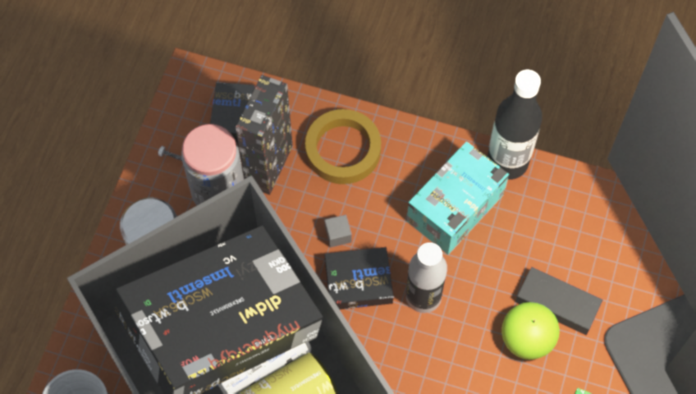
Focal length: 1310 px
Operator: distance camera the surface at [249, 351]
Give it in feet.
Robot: 5.0
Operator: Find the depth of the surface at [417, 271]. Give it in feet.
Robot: 5.4
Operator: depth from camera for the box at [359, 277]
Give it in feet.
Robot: 5.7
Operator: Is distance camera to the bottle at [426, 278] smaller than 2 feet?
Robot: No.
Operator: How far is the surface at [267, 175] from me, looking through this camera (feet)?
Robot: 5.8
